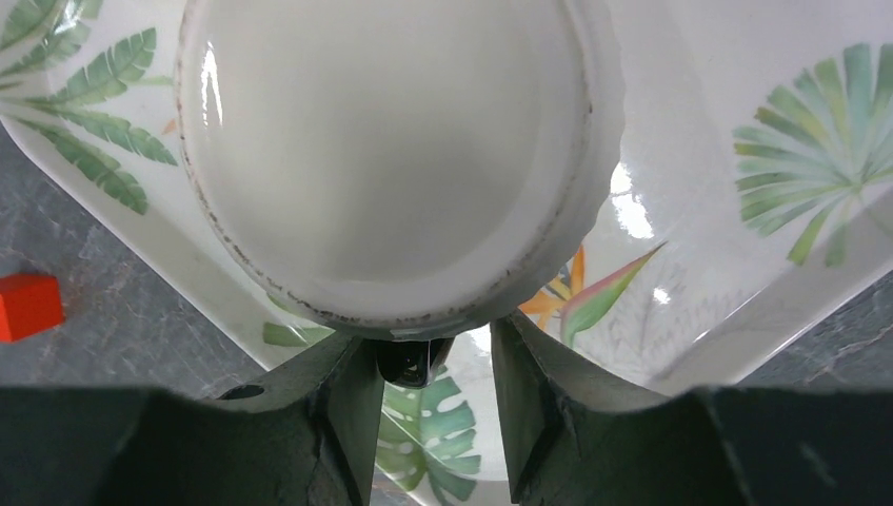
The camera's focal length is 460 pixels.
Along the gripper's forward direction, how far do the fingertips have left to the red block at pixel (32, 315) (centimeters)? 3.4 cm
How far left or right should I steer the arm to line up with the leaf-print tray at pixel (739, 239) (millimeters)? 106 mm right
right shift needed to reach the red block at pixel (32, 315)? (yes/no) No
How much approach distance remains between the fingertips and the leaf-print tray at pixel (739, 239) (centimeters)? 2.4 cm
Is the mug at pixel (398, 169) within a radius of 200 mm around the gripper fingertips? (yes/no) Yes
